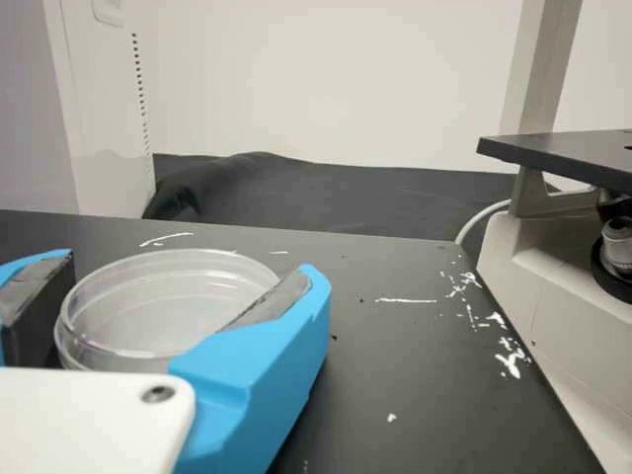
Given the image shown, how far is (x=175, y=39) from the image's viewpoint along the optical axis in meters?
0.76

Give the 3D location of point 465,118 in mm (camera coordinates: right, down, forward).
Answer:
(274, -214, 771)

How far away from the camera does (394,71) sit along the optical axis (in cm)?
74.7

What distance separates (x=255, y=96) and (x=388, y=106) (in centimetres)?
24.4

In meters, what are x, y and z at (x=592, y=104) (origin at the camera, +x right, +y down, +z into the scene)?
(0.465, -0.221, 0.720)

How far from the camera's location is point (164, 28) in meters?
0.75

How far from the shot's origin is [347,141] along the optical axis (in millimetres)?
818

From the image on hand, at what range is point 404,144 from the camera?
808 mm

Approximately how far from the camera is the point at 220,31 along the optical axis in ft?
2.44

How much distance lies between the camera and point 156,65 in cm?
78.4

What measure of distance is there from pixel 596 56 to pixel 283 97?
511 millimetres

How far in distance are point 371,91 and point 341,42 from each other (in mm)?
96

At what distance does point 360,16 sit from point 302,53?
0.11m

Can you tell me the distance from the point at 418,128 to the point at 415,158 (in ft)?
0.18

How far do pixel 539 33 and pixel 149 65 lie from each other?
682 mm

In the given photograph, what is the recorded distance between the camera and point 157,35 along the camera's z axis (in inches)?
29.85

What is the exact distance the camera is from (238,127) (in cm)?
82.6

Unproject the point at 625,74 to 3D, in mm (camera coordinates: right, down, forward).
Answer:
(499, -260, 690)
